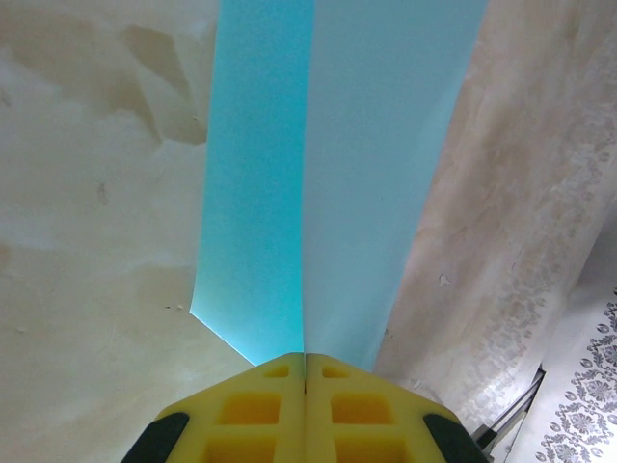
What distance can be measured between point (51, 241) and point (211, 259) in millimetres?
35

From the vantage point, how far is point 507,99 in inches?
7.07

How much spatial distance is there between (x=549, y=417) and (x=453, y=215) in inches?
23.96

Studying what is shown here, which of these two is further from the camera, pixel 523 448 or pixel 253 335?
pixel 523 448

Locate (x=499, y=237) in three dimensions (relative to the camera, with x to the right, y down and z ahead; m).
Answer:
(0.126, 0.002, 0.239)

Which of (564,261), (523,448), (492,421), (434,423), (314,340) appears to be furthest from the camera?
(523,448)

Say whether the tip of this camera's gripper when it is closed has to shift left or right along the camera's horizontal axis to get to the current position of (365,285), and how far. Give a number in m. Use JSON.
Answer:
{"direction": "right", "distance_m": 0.024}

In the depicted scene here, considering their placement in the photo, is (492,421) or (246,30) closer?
(246,30)

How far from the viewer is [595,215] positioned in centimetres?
43.8

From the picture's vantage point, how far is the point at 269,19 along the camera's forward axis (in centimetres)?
8.1

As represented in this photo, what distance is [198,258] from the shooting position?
3.71 inches

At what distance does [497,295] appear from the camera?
0.918 ft

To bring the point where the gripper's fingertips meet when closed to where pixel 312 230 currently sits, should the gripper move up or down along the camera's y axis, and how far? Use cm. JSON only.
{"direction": "up", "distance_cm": 3.6}

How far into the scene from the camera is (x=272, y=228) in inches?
4.05

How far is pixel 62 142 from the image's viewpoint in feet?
0.219

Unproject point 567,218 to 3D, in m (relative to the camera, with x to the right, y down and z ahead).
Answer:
(0.244, -0.015, 0.345)

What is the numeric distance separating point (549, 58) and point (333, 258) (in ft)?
0.555

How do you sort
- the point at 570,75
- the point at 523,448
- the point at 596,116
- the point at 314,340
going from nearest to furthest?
1. the point at 314,340
2. the point at 570,75
3. the point at 596,116
4. the point at 523,448

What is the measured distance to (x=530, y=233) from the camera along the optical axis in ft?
0.927

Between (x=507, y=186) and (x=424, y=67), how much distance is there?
0.126 meters

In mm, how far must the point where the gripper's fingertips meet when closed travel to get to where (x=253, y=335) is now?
24

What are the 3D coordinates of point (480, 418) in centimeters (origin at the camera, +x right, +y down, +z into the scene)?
(18.7, 19.2, 39.4)

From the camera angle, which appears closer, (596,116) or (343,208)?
(343,208)

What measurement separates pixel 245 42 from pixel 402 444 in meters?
0.082

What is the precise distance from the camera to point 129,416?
9.7 cm

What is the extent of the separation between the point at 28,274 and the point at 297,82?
0.230ft

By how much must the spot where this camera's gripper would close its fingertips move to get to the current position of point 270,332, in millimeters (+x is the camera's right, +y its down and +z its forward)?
(-11, -4, 22)
